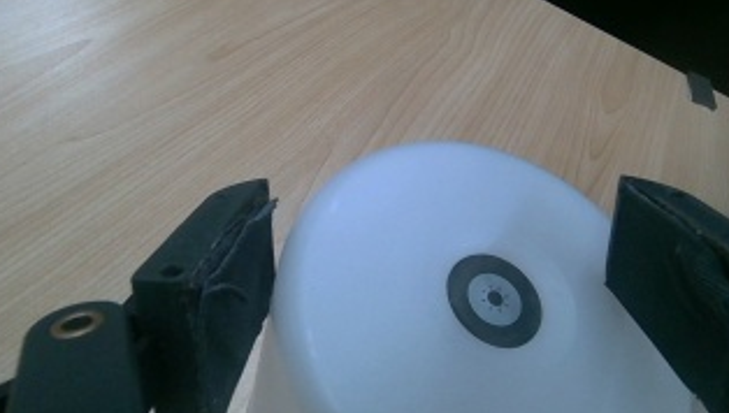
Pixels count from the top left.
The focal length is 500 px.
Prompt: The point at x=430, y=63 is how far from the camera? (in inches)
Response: 13.2

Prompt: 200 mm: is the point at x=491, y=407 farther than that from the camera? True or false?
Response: False

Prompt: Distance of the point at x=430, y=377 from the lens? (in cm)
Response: 9.0

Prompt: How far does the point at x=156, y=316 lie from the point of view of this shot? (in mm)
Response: 66

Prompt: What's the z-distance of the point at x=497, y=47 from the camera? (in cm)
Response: 37.1

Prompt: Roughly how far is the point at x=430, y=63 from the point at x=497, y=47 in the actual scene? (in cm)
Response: 7.0

